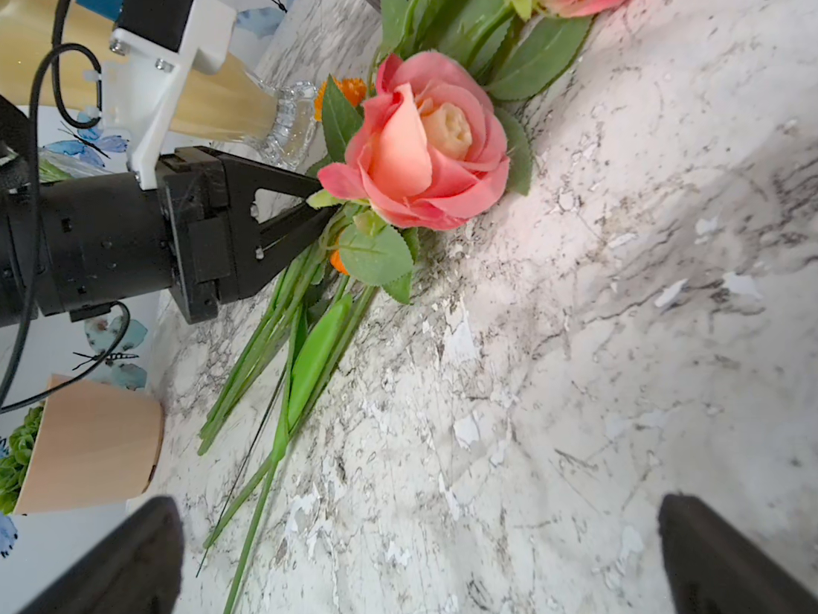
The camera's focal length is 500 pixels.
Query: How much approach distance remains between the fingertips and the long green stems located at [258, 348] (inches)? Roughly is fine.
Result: 10in
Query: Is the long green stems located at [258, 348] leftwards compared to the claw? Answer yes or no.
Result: yes
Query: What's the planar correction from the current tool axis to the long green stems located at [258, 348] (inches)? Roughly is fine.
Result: left 5in and down 6in
